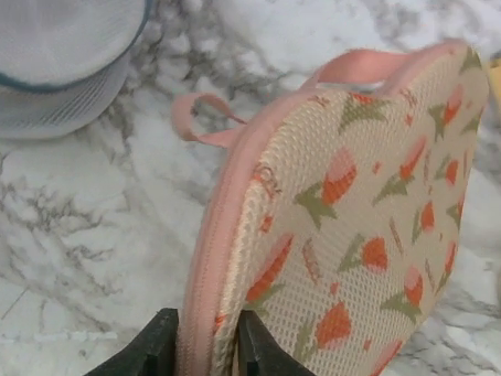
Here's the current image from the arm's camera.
Which way is the laundry bag @ [352, 211], left or right of the gripper jaws?
Right.
How far does the laundry bag @ [352, 211] lie from the point of view of this shot? Round it. Don't use digits.
Eight inches.
